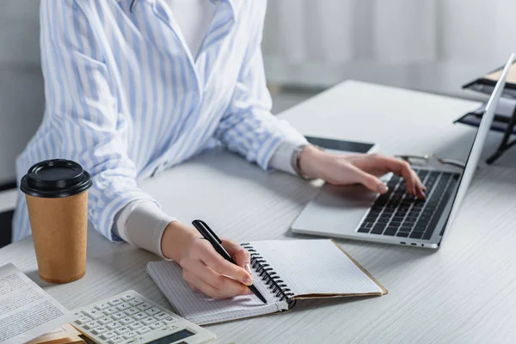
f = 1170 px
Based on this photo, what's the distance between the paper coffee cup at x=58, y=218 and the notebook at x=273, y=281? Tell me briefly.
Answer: distance from the paper coffee cup at x=58, y=218 to the notebook at x=273, y=281 is roughly 0.9 ft
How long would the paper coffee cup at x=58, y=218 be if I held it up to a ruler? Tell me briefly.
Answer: End to end, the paper coffee cup at x=58, y=218 spans about 0.5 ft.
